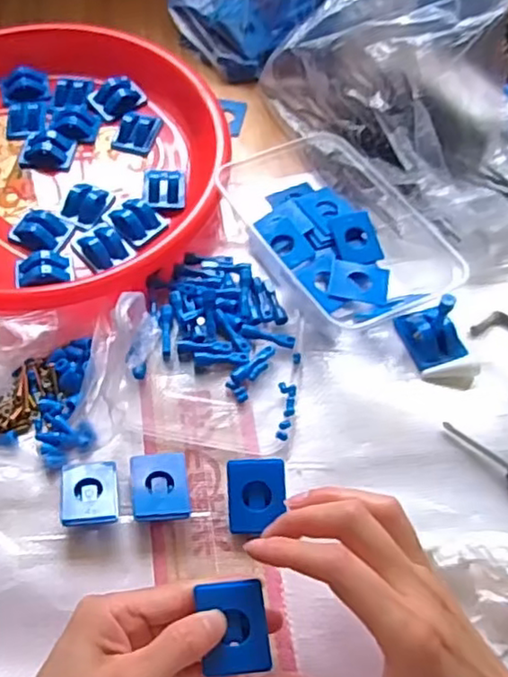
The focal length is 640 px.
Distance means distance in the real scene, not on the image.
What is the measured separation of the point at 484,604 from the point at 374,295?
21.6 centimetres

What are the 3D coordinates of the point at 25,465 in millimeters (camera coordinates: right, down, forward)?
(-147, 82, 386)

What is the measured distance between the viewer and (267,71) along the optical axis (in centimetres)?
59.0

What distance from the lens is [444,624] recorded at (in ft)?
0.97

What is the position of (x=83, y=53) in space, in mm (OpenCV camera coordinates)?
(-158, -254, 585)

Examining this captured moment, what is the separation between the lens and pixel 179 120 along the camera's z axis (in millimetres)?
560

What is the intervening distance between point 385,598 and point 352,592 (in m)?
0.01

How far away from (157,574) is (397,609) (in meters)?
0.14

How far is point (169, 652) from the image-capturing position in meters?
0.28

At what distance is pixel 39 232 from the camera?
1.565 ft

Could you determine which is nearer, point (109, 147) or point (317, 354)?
point (317, 354)

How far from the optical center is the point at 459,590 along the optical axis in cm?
37.9

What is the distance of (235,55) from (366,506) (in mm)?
449

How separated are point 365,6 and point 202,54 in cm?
14.3

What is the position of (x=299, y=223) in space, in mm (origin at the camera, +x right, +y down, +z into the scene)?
(28, -84, 510)

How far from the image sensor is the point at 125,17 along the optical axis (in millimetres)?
659

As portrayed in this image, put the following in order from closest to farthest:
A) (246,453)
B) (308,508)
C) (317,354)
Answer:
(308,508), (246,453), (317,354)

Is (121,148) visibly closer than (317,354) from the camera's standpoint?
No

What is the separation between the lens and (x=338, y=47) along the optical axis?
52.6 centimetres

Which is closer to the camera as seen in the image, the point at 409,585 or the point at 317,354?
the point at 409,585

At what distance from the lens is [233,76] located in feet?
2.02

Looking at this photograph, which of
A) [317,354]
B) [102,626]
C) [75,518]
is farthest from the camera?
[317,354]

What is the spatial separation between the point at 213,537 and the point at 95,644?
115mm
